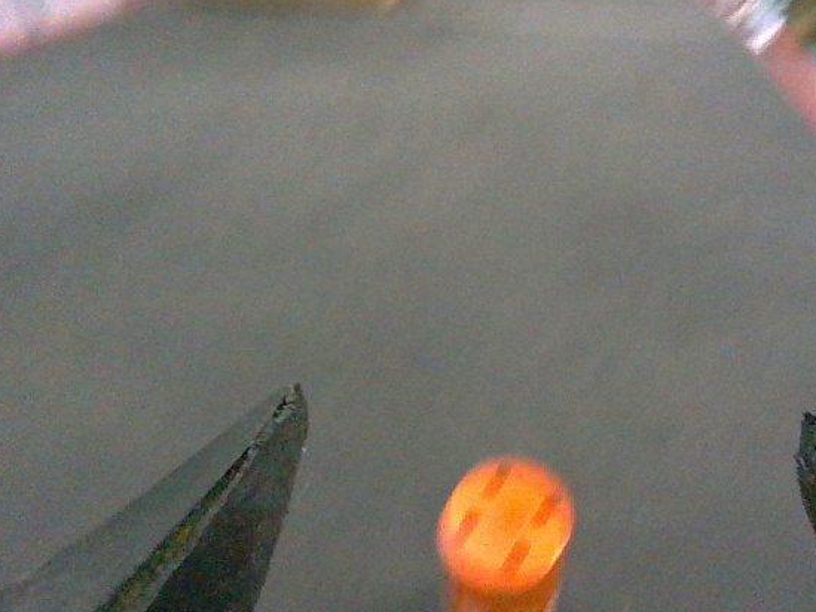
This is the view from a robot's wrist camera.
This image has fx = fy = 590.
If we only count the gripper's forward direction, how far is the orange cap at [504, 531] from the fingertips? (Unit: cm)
5.3
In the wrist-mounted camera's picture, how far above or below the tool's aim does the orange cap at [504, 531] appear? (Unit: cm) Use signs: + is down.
+10.1
